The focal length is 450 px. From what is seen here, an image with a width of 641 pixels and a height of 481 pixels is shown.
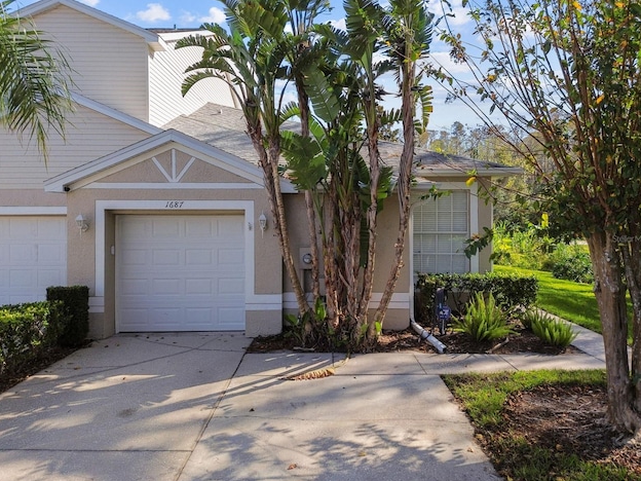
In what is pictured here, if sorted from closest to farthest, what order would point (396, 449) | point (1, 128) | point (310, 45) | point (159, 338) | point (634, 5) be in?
point (634, 5), point (396, 449), point (310, 45), point (159, 338), point (1, 128)

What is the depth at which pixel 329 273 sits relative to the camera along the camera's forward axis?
7373mm

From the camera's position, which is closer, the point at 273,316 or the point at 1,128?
the point at 273,316

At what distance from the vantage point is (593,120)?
12.8 feet

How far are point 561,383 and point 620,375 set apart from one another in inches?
60.5

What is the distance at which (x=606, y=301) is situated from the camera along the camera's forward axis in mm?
4158

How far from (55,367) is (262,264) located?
3.46 m

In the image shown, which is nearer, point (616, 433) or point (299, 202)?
point (616, 433)

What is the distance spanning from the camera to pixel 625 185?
378 cm

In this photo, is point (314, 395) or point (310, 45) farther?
point (310, 45)

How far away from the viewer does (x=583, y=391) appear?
5.32 m

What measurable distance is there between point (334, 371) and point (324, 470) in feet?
8.26

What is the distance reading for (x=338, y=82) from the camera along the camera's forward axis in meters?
7.02

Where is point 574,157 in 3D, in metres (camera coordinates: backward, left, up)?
(-4.50, -2.53, 0.82)

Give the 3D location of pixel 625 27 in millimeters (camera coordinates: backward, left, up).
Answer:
(-3588, -2420, 1694)

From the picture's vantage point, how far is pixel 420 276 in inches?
373

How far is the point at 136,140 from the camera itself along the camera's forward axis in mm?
9978

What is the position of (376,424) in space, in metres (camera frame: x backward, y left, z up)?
(-4.56, -0.56, -1.85)

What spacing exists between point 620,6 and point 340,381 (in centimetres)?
480

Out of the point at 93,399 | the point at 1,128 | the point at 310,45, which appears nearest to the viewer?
the point at 93,399

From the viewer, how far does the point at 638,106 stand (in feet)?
12.2

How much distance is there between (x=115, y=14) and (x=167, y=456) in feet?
35.9

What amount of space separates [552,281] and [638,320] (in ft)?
43.2
